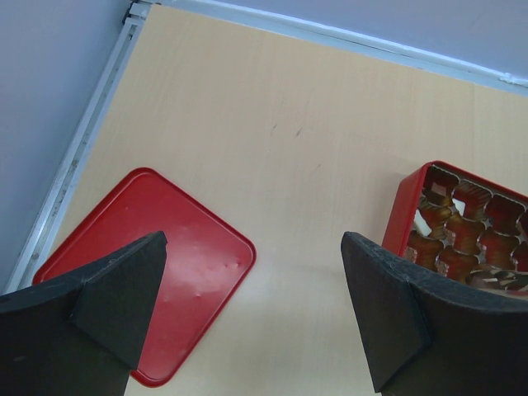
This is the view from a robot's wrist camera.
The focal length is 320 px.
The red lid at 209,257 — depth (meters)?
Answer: 0.377
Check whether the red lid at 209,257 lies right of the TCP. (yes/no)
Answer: no
